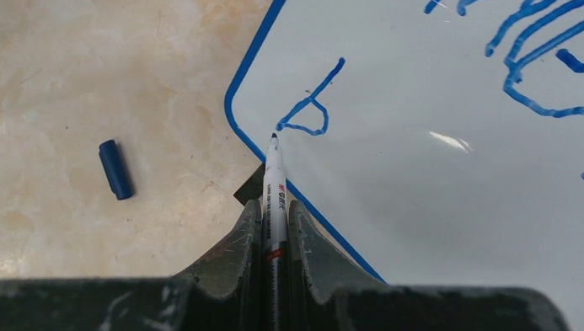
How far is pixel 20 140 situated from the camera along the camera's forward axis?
0.860 feet

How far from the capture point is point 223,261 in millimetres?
83

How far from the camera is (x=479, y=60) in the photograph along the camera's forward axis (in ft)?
0.46

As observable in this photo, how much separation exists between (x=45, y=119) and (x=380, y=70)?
243mm

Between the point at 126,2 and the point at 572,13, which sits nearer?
the point at 572,13

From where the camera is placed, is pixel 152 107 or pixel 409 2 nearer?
pixel 409 2

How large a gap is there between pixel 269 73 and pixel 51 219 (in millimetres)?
190

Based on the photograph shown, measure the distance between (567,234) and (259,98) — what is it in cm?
16.3

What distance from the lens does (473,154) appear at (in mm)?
158

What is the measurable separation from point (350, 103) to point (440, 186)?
0.06m

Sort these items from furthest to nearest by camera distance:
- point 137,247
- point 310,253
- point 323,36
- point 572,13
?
1. point 137,247
2. point 323,36
3. point 572,13
4. point 310,253

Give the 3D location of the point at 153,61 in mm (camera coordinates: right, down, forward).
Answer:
(-102, -77, 267)

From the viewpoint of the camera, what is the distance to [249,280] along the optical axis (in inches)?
2.82

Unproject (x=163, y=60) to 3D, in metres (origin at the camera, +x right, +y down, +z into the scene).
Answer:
(-0.095, -0.078, 0.266)

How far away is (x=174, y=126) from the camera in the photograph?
0.26 metres

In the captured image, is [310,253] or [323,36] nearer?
[310,253]

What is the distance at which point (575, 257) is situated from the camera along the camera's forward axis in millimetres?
154

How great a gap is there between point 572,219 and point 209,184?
0.20 metres

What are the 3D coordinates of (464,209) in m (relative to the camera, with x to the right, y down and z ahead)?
(0.082, 0.021, 0.173)

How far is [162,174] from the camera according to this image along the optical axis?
25.8cm

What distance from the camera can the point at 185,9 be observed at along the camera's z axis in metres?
0.27

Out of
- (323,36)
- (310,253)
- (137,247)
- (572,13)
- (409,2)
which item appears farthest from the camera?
(137,247)

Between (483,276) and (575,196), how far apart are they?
62 millimetres
